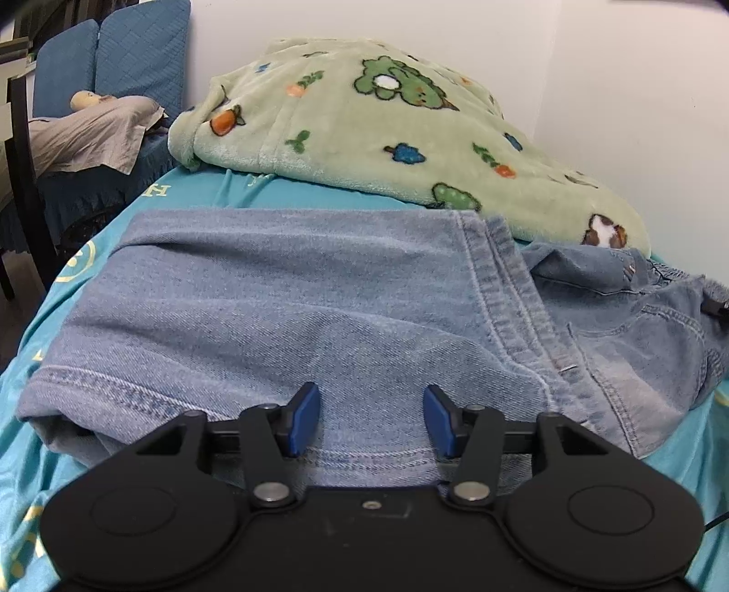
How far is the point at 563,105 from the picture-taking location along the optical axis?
844 millimetres

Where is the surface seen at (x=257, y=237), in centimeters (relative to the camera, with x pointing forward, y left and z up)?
(19.4, 7.0, 4.5)

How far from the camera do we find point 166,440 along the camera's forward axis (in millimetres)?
78

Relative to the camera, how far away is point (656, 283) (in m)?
0.308

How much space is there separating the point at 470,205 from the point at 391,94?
0.801 feet

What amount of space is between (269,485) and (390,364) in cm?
9.3

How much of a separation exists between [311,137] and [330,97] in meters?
0.092

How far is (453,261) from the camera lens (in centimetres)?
22.9

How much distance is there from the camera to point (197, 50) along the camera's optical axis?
2.353ft

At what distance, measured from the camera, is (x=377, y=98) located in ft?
1.549

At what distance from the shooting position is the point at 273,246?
0.640 feet

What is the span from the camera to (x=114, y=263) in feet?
0.554

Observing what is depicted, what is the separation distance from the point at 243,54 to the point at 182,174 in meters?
0.641

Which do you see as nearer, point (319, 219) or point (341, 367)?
point (341, 367)

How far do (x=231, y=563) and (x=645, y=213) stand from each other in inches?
36.75

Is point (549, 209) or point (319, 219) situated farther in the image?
point (549, 209)

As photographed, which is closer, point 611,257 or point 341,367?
point 341,367

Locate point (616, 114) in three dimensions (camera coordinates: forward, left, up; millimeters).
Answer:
(632, -672, 544)

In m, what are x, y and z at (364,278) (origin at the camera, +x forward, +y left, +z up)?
(0.206, 0.005, 0.021)

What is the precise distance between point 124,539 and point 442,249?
0.234 metres

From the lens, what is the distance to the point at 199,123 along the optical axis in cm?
42.1

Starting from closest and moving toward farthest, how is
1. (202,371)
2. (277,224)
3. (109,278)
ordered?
(202,371), (109,278), (277,224)

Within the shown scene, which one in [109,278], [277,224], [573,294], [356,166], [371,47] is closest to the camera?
[109,278]
